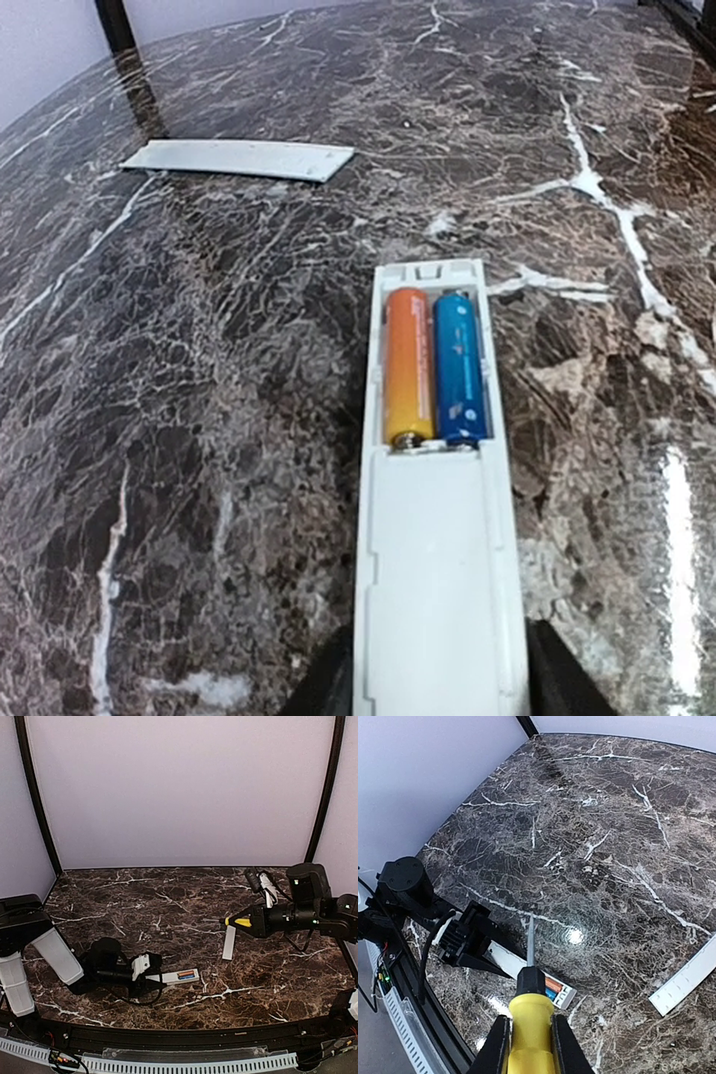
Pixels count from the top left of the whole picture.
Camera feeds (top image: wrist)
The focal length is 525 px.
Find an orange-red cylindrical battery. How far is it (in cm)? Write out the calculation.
Pixel: (407, 367)
Endpoints: (385, 367), (432, 367)
Apparent span = 432 - 385 = 47 px
Actual span ~ 1.1 cm
Depth = focal length * actual span / apparent span = 525 * 1.1 / 47 = 12.3 cm
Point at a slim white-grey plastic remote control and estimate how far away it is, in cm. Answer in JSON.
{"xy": [437, 596], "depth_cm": 8.3}
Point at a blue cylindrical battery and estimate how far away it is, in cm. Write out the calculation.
Pixel: (460, 367)
Endpoints: (434, 368), (481, 366)
Apparent span = sqrt((481 - 434)**2 + (368 - 366)**2) = 47 px
Actual span ~ 1.0 cm
Depth = focal length * actual span / apparent span = 525 * 1.0 / 47 = 11.2 cm
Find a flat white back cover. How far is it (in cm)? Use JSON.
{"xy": [238, 159], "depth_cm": 23.5}
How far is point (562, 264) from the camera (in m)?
0.17
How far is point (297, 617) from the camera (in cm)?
10.4
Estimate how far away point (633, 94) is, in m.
0.26
